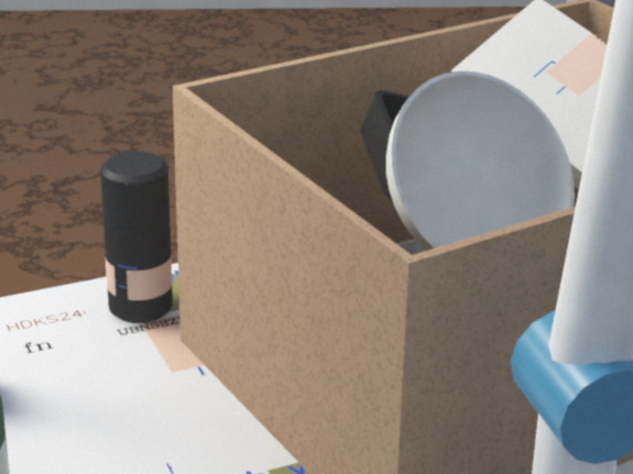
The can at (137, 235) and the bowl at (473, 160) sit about 29.0 centimetres from each other.
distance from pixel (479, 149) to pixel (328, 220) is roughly 15.5 centimetres
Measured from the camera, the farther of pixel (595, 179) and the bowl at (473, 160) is the bowl at (473, 160).
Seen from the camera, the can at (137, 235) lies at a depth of 113.1 centimetres.
